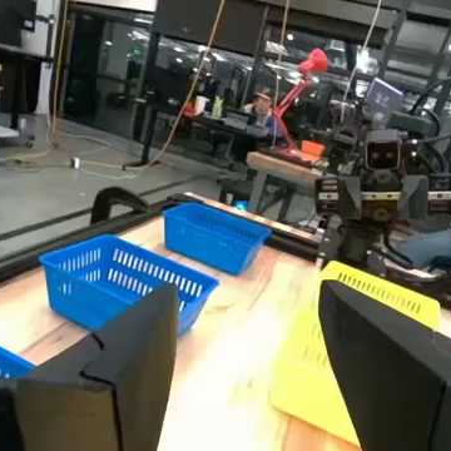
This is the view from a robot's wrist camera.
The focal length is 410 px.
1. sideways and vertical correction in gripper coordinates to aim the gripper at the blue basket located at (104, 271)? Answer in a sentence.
In the tool frame, pointing the fingers straight at the blue basket located at (104, 271) calls for a shift of 136 mm left and 154 mm down.
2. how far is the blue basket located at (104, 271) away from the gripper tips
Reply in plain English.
Straight-line range from the fingertips to the blue basket located at (104, 271): 395 mm.
